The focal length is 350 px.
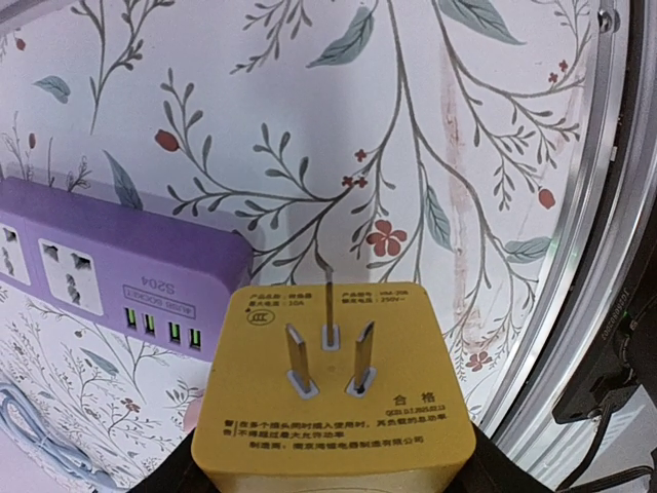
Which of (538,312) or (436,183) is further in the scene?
(538,312)

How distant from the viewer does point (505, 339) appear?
164 mm

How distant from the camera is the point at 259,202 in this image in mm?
136

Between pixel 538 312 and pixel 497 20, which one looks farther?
pixel 538 312

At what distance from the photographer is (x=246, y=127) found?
12.1cm

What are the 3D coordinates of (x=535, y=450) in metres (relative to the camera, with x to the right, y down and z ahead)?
(0.172, 0.172, 0.224)

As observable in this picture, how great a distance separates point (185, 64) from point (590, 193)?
18.4cm

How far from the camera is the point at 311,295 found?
9.8cm

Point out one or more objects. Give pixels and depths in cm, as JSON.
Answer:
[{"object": "metal edge rail", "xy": [575, 257], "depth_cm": 15.3}, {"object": "purple power strip", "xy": [113, 272], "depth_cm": 12.1}]

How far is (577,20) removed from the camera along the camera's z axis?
8.9cm

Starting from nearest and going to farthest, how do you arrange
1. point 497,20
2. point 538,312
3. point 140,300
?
1. point 497,20
2. point 140,300
3. point 538,312

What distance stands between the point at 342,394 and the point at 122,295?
104 millimetres

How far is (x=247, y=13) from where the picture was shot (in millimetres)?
100

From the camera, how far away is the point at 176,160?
0.129 metres

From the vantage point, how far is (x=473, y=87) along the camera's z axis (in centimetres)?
10.8

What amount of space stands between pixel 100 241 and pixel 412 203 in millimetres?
122

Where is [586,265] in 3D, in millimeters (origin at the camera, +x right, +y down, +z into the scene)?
(139, 12, 155)

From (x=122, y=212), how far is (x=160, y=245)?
0.108ft
